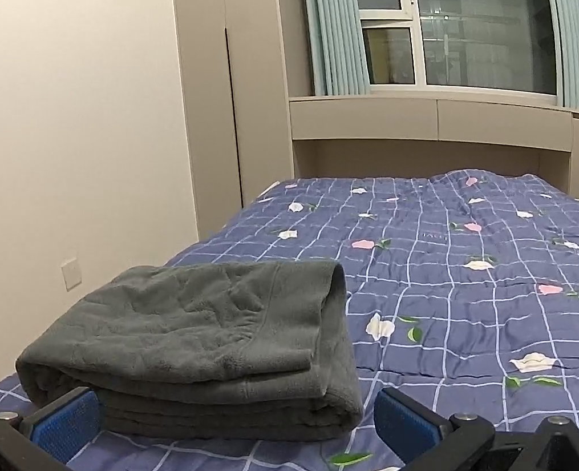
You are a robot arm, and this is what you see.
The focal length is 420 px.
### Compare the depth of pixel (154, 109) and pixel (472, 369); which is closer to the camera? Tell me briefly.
Pixel (472, 369), by the look of it.

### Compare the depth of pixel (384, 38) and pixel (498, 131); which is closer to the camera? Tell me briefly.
Pixel (498, 131), by the look of it.

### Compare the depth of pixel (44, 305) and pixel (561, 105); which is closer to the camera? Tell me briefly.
Pixel (44, 305), by the look of it.

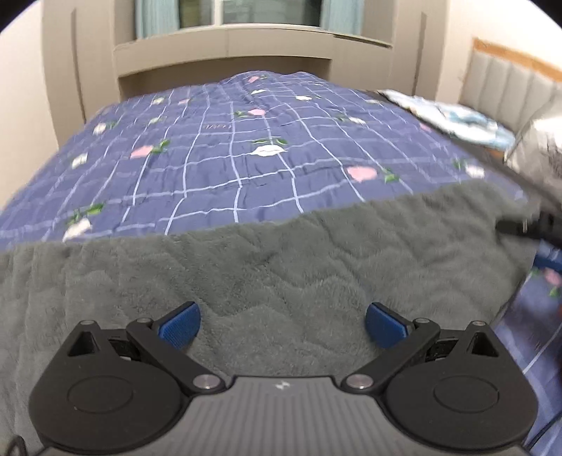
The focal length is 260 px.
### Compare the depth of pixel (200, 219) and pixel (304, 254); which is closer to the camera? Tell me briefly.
Pixel (304, 254), by the look of it.

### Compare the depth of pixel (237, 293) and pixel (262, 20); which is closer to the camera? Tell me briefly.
Pixel (237, 293), by the look of it.

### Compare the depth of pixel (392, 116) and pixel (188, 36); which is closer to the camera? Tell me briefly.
Pixel (392, 116), by the look of it.

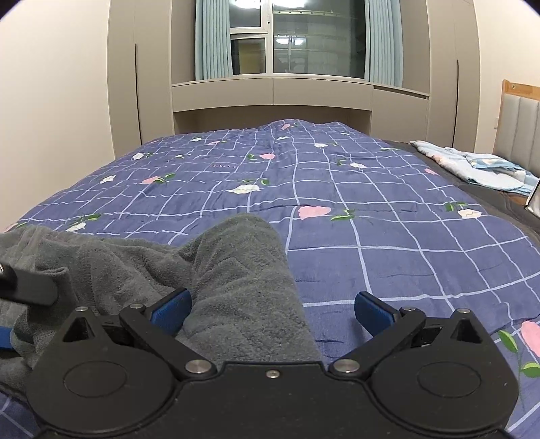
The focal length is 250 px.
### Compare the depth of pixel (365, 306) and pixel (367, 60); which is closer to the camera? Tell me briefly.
Pixel (365, 306), by the look of it.

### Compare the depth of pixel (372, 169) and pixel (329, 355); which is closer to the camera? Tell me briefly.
Pixel (329, 355), by the look of it.

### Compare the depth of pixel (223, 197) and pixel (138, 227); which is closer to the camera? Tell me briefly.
Pixel (138, 227), by the look of it.

